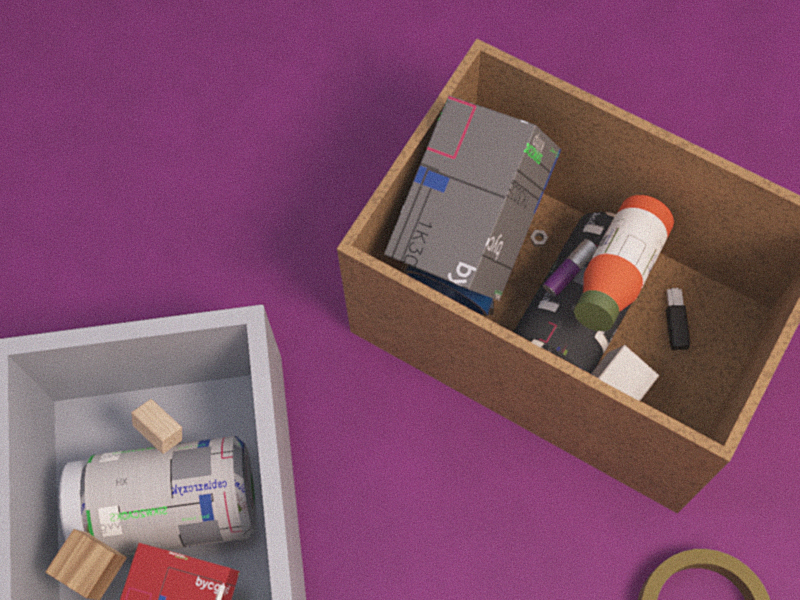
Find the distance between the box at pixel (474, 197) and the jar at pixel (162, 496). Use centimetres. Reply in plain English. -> I get 31.1 centimeters.
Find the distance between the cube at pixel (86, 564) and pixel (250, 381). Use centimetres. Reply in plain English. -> I get 21.2 centimeters.
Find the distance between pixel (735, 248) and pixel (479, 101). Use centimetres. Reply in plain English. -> I get 23.4 centimeters.
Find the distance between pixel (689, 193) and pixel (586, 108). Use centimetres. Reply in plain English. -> I get 10.5 centimeters.
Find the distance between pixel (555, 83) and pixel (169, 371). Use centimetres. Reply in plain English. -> I get 37.3 centimeters.
